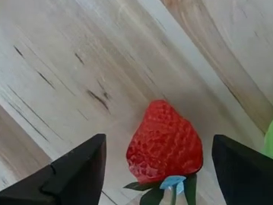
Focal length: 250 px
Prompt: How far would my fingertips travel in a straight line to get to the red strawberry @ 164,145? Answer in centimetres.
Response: 1.6 cm

